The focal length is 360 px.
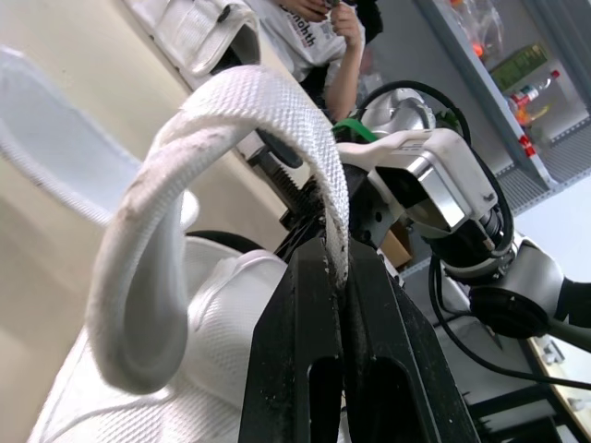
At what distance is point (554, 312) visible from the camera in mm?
286

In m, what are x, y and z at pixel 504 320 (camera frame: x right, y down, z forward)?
(0.175, 0.083, 0.302)

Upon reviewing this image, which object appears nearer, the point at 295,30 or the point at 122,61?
the point at 122,61

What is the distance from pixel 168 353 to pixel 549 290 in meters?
0.310

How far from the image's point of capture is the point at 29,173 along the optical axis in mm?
111

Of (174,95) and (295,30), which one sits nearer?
(174,95)

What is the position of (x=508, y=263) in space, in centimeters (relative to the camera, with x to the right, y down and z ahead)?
(17.2, 3.4, 29.3)

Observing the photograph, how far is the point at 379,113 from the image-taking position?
24.6 cm

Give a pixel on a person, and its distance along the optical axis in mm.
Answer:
(315, 38), 1070 mm

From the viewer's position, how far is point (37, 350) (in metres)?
0.126

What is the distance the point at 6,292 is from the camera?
0.421 ft

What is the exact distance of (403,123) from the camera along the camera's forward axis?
243mm

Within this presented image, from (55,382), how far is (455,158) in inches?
7.32

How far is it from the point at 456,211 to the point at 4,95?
0.614 ft

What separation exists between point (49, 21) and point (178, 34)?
0.342 ft

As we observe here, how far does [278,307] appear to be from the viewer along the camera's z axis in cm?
6.8

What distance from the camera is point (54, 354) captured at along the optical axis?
12.9 cm

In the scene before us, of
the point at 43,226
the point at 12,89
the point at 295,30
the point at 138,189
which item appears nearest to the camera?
the point at 138,189
